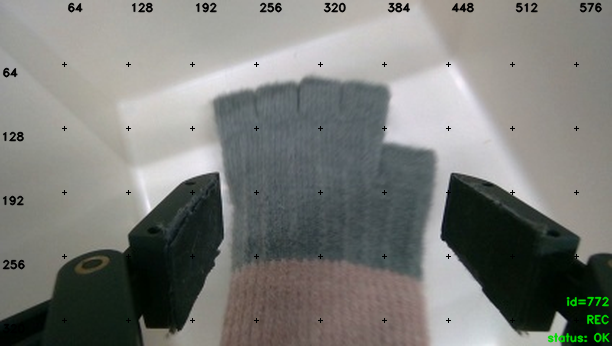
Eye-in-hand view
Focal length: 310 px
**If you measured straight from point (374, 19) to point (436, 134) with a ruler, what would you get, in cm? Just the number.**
8.7

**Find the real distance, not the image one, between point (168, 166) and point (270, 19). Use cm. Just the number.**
10.5

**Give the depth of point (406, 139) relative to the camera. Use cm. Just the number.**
18.4

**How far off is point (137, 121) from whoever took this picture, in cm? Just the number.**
19.1

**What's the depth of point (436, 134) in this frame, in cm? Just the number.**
18.4

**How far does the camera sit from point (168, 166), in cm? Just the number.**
18.4

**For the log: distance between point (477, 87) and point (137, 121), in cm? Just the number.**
21.0

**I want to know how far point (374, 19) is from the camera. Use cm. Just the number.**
20.5

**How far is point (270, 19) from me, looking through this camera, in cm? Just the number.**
18.3

